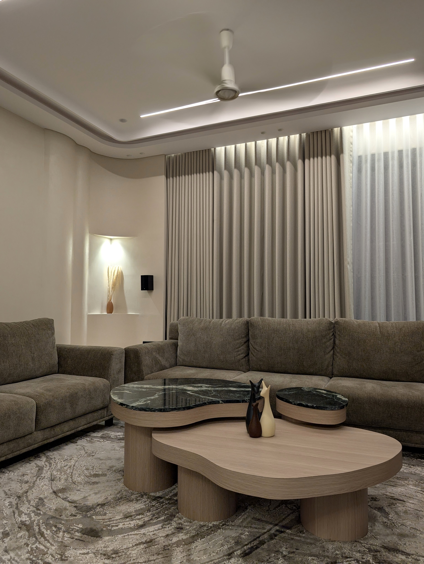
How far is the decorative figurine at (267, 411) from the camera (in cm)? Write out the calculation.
Endpoints: (262, 380), (269, 436)
True span ~ 28.9 cm
Span in the image = sqrt((269 - 262)**2 + (436 - 380)**2) = 56 px
Focal length ~ 390 px
Distance from the camera = focal length * true span / span in the image = 390 * 28.9 / 56 = 201.3 cm
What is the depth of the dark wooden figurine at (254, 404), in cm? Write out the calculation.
Endpoints: (260, 378), (255, 437)
True span ~ 31.1 cm
Span in the image = sqrt((260 - 255)**2 + (437 - 378)**2) = 59 px
Distance from the camera = focal length * true span / span in the image = 390 * 31.1 / 59 = 205.6 cm
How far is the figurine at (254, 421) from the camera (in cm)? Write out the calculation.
Endpoints: (252, 403), (255, 437)
True span ~ 17.4 cm
Span in the image = sqrt((255 - 252)**2 + (437 - 403)**2) = 34 px
Distance from the camera = focal length * true span / span in the image = 390 * 17.4 / 34 = 199.6 cm
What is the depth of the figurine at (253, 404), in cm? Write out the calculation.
Endpoints: (260, 378), (256, 437)
True span ~ 31.1 cm
Span in the image = sqrt((260 - 256)**2 + (437 - 378)**2) = 59 px
Distance from the camera = focal length * true span / span in the image = 390 * 31.1 / 59 = 205.6 cm
